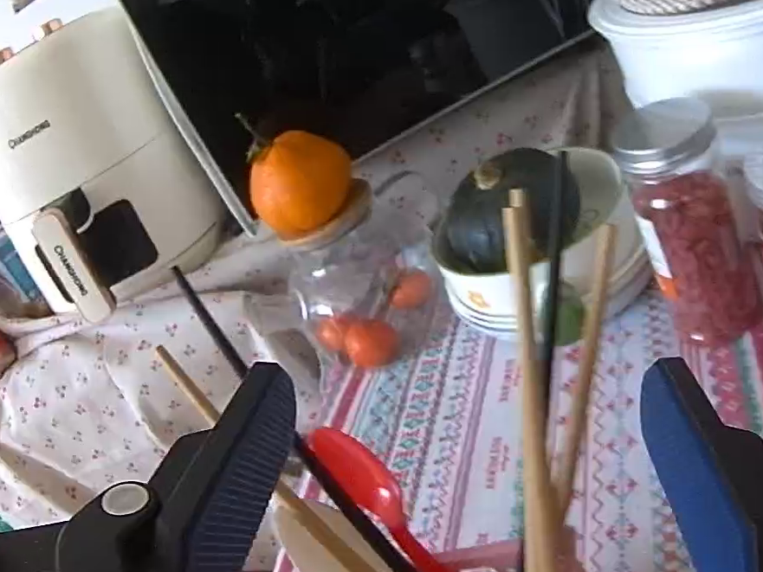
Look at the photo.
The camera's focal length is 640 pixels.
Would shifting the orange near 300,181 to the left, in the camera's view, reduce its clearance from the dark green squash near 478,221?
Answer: No.
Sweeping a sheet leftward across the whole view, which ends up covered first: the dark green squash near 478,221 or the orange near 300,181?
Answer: The dark green squash.
